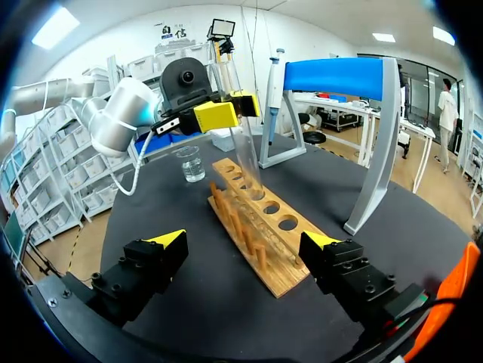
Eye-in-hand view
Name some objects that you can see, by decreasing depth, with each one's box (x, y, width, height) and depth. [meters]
1. black stool: [298, 113, 28, 32], 1.674 m
2. blue storage bin: [169, 132, 32, 11], 1.598 m
3. blue storage bin: [135, 134, 36, 20], 1.532 m
4. white table: [294, 93, 86, 74], 1.401 m
5. white plastic box: [106, 155, 22, 13], 1.370 m
6. white plastic box: [128, 55, 26, 24], 1.127 m
7. glass beaker: [176, 146, 29, 36], 0.407 m
8. wooden test tube rack: [208, 159, 116, 139], 0.238 m

